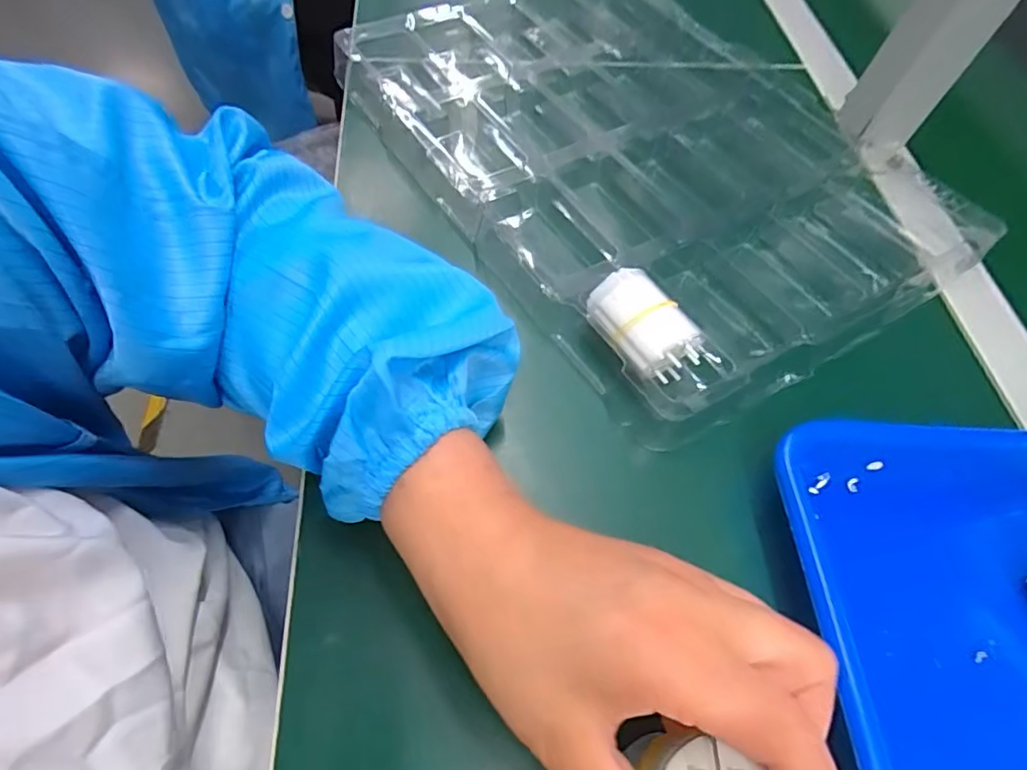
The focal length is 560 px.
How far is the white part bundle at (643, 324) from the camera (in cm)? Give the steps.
Opposite edges: (599, 284), (678, 374)
True span ≈ 6.8 cm
Apparent span = √((678 - 599)² + (374 - 284)²) = 120 px
Depth = focal length · true span / apparent span = 560 · 6.8 / 120 = 31.7 cm
